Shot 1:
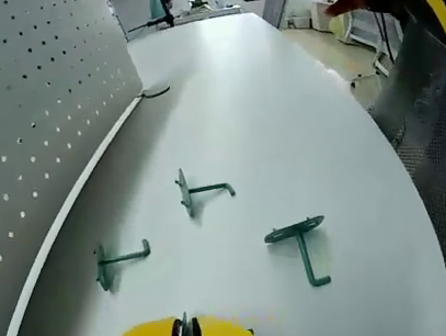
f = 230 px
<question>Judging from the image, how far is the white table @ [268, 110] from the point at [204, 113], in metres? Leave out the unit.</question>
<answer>0.087</answer>
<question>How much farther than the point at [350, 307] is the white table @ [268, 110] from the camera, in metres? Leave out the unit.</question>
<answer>0.181</answer>
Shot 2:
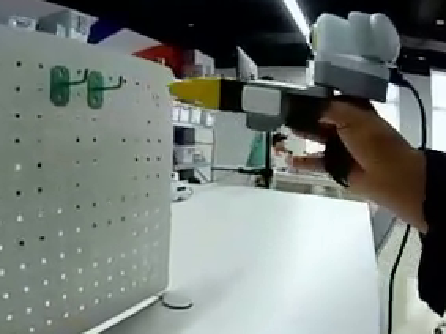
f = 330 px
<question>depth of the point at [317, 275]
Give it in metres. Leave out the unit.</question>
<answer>0.678</answer>
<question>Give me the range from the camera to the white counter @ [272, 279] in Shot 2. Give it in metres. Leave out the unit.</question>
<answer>0.638</answer>
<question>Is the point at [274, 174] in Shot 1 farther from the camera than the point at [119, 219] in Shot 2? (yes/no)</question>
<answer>no</answer>
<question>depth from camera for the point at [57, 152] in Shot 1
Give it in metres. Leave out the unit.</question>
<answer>0.212</answer>
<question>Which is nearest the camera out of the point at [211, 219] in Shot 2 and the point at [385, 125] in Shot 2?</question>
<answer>point at [385, 125] in Shot 2</answer>
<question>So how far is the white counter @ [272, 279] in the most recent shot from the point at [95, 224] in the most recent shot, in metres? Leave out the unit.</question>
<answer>0.397</answer>
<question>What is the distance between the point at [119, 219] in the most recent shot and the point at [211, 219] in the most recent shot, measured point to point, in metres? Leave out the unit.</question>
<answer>0.722</answer>
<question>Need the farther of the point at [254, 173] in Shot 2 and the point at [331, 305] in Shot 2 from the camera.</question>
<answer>point at [254, 173] in Shot 2</answer>
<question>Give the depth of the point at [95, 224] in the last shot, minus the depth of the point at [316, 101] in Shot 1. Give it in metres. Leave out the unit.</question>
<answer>0.079</answer>
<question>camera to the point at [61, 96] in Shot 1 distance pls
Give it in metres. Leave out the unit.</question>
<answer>0.220</answer>
